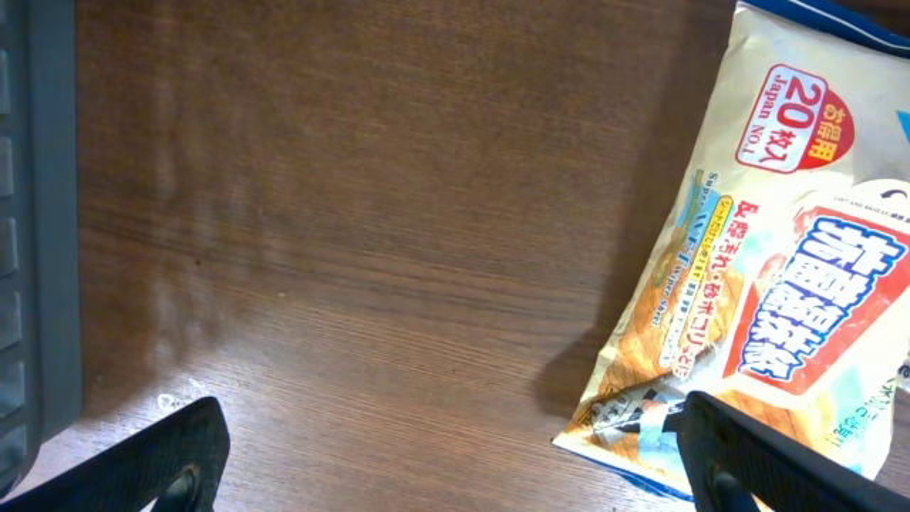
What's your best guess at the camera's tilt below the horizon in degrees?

76

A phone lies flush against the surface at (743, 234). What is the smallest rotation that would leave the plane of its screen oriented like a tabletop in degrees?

11

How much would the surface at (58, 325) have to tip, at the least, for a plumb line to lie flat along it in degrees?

6

